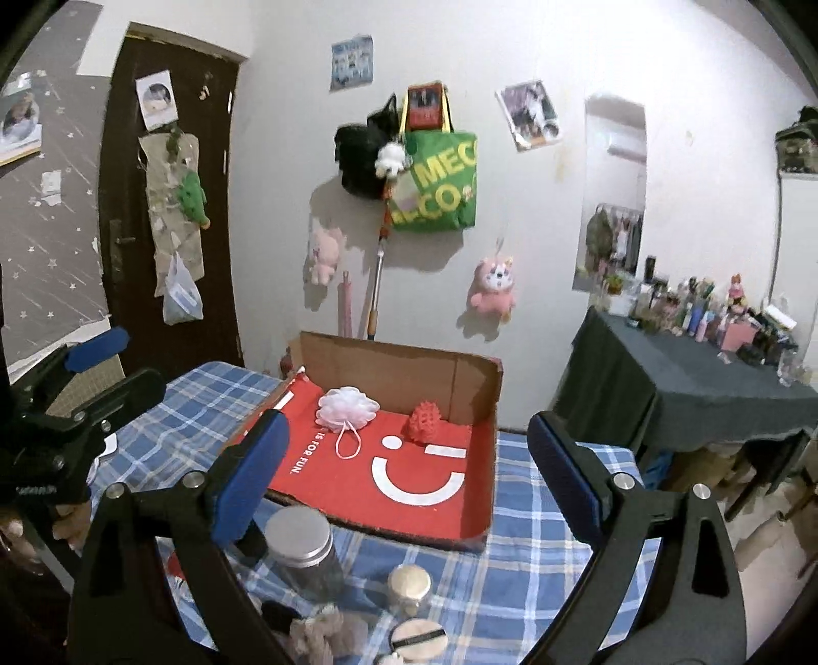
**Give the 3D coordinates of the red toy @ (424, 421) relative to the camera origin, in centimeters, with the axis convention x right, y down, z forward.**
(2.8, 14.6, 47.0)

